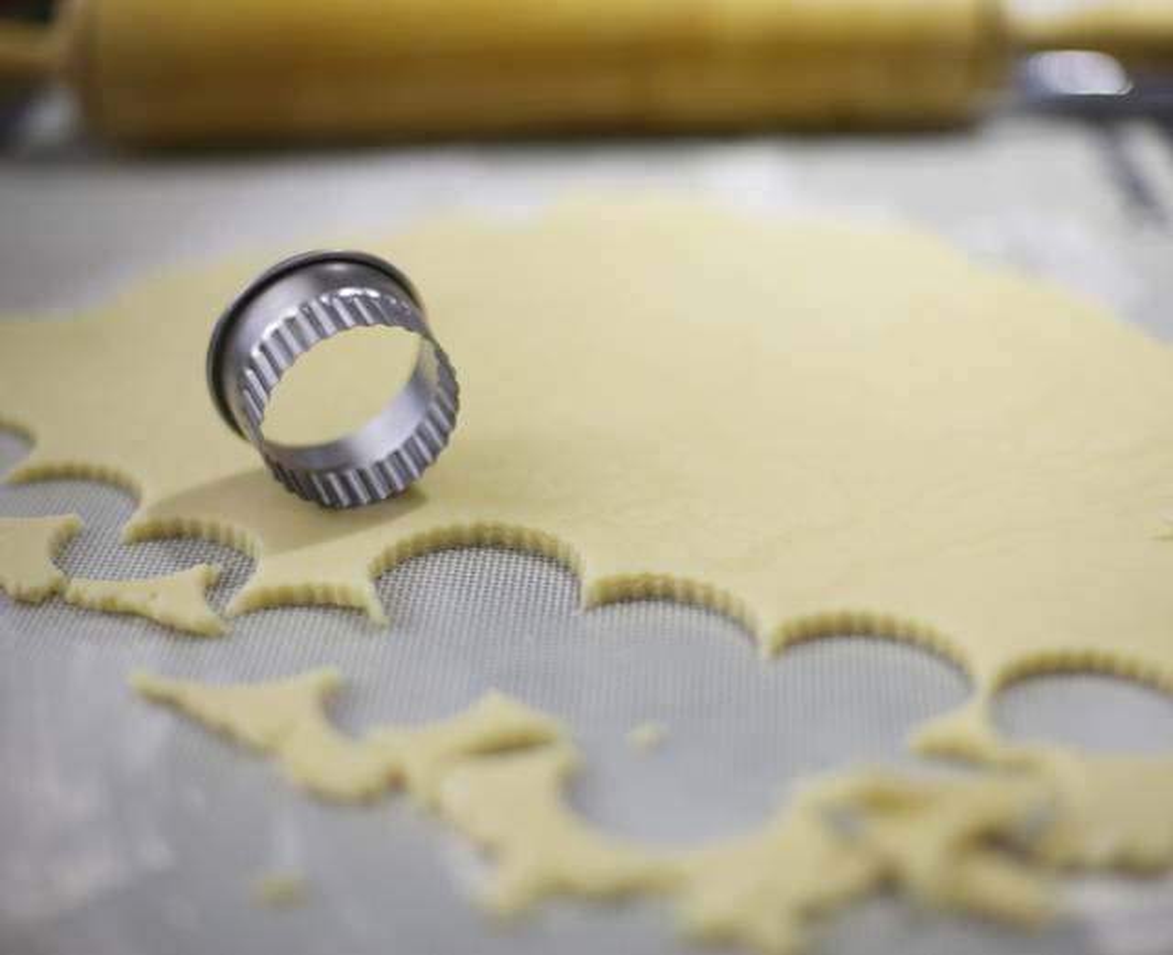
Prompt: How far should the jaws open to grab the circular cookie cutter at (308,323) (centimetres)?
Response: 5.3 cm

Prompt: From the camera, how far is the circular cookie cutter at (308,323) (centimetres)?
Response: 57.1 cm

